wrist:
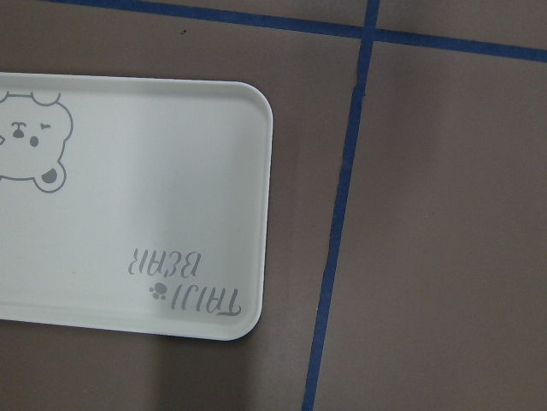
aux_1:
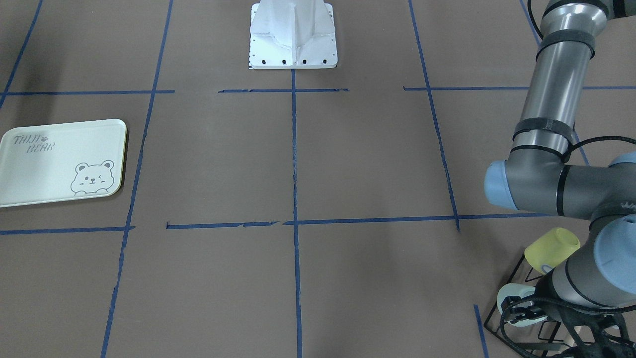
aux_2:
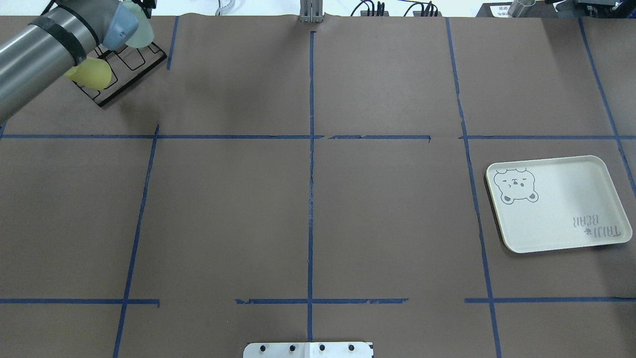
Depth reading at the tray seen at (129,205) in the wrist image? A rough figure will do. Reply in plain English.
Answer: The photo places the tray seen at (129,205) in the wrist image at a depth of 35 cm.
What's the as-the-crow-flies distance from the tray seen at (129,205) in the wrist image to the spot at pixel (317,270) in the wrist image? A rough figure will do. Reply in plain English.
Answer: The real-world distance between the tray seen at (129,205) in the wrist image and the spot at pixel (317,270) in the wrist image is approximately 18 cm.
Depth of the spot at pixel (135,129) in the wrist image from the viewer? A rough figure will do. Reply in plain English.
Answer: The distance from the camera to the spot at pixel (135,129) in the wrist image comes out to 35 cm.
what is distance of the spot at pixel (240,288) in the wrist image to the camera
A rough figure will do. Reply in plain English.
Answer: The z-distance from the camera to the spot at pixel (240,288) in the wrist image is 35 cm.
